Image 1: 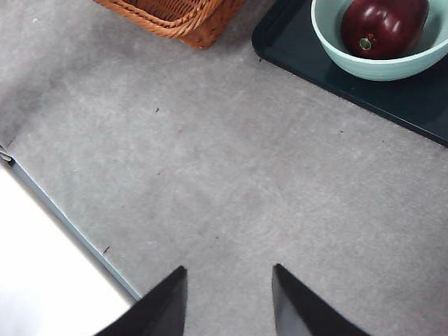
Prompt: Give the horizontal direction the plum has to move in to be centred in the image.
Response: left

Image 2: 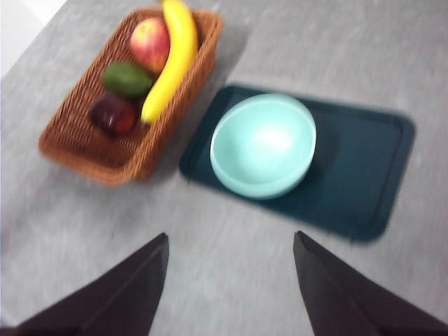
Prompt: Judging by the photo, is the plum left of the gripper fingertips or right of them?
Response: left

